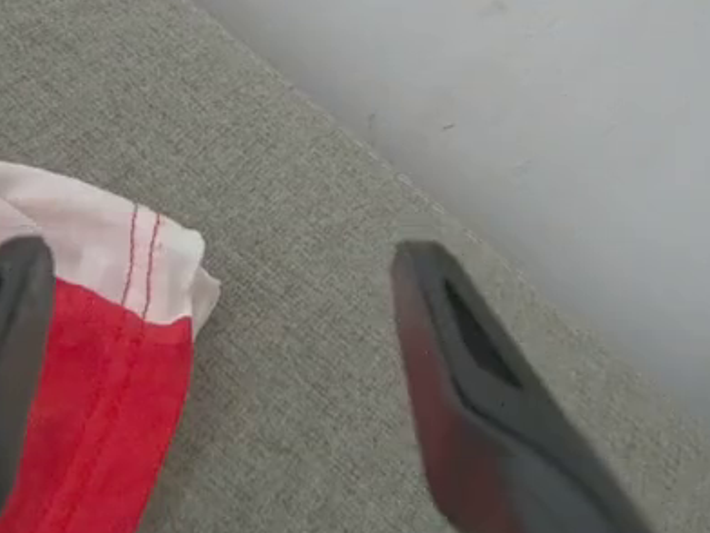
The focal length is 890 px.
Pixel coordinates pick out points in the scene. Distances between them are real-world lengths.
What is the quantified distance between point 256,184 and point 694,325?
0.690 feet

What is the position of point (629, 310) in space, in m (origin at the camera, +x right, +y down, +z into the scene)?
(0.112, 0.017, 0.394)

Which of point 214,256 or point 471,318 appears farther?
point 214,256

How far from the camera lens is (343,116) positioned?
40.4cm

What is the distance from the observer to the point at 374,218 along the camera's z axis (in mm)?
270

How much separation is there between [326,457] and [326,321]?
0.037m

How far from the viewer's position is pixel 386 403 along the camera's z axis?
23.8 cm

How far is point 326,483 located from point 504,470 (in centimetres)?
14.3

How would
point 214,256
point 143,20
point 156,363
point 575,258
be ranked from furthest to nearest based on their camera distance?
point 575,258 → point 143,20 → point 214,256 → point 156,363

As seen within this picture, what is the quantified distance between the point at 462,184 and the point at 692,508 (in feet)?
0.552

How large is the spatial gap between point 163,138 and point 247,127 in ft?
0.091

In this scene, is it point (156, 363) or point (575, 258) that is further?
point (575, 258)

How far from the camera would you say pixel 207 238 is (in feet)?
0.777

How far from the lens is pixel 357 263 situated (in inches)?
10.15

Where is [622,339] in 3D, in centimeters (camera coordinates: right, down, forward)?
(11.2, 3.0, 40.8)

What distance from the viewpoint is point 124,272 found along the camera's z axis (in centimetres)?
21.0

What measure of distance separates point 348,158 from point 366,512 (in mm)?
107

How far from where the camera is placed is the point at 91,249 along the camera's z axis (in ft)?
0.687

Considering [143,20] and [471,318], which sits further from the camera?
[143,20]

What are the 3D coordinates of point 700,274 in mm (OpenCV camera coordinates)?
(129, 2, 361)

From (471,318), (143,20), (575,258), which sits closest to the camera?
(471,318)

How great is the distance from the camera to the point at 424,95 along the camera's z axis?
0.370 m

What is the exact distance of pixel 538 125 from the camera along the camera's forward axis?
35.2cm
